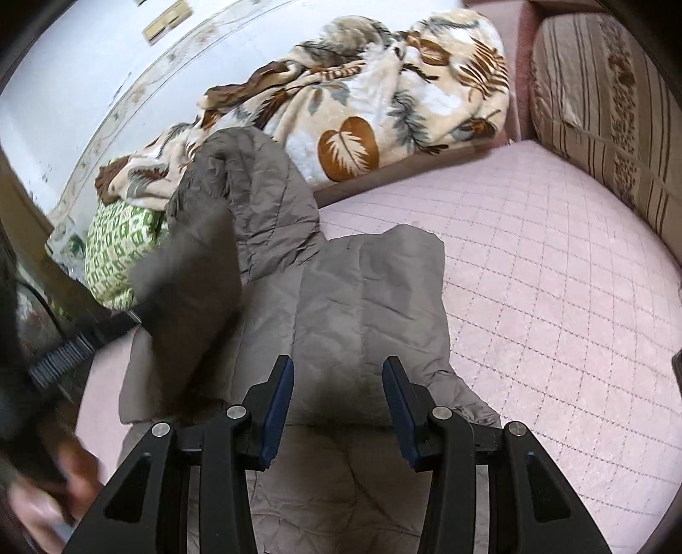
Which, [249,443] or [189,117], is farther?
[189,117]

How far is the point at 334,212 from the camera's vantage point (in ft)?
1.508

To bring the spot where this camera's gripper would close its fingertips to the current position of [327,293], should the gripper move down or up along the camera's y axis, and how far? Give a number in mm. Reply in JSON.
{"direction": "up", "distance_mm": 36}

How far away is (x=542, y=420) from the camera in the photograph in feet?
0.470

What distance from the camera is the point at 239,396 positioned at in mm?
232

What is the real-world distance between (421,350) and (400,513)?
4.87 inches

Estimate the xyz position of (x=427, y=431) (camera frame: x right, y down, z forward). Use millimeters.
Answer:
(27, 41, 67)

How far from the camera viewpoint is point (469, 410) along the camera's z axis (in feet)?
0.510

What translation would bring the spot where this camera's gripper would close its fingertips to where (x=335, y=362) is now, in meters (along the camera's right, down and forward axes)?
(-0.002, 0.021, 0.082)

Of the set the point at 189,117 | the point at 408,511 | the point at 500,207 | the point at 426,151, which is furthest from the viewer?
the point at 189,117

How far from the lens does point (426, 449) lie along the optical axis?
6.0 cm

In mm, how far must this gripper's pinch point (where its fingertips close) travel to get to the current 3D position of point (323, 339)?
100

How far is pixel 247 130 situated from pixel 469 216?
347 millimetres

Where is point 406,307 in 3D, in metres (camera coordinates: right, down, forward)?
(0.056, 0.012, 0.205)

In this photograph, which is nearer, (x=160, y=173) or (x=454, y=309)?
(x=454, y=309)

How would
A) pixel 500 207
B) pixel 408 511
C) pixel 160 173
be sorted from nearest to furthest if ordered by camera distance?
1. pixel 408 511
2. pixel 500 207
3. pixel 160 173

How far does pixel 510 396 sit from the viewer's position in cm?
17.1

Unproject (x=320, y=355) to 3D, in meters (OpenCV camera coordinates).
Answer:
(-0.014, 0.054, 0.220)

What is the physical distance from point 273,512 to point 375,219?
39.4 centimetres

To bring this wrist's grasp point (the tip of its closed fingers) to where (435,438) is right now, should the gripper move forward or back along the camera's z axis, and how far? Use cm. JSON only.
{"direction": "back", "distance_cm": 6.5}

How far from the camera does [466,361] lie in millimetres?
211

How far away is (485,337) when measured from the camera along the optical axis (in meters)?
0.214

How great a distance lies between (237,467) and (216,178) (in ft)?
1.391

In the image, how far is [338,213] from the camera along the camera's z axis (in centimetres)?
45.1

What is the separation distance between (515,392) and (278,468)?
21.2 centimetres

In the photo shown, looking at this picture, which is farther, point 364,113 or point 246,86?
point 246,86

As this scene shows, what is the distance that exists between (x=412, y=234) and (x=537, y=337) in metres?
0.156
